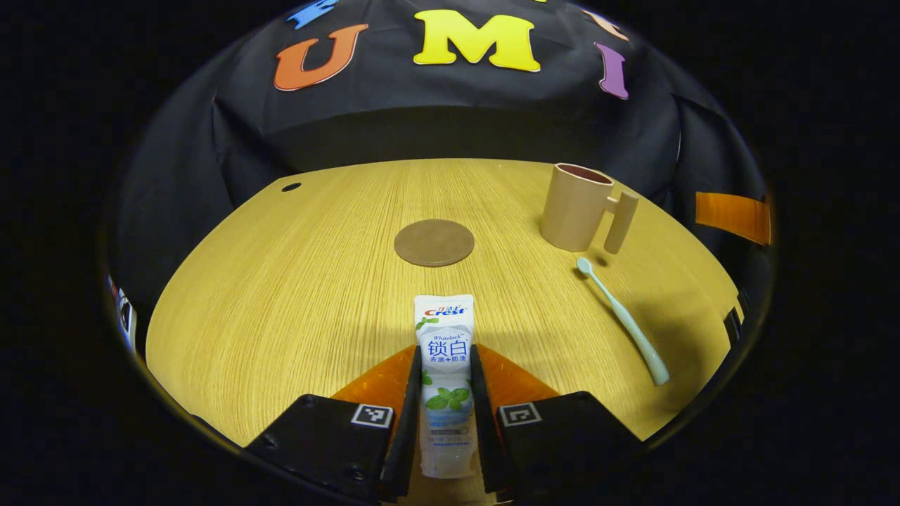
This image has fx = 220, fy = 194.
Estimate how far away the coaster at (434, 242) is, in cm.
24.5
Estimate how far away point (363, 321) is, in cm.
16.5
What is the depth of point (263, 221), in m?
0.29
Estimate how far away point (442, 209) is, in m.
0.31
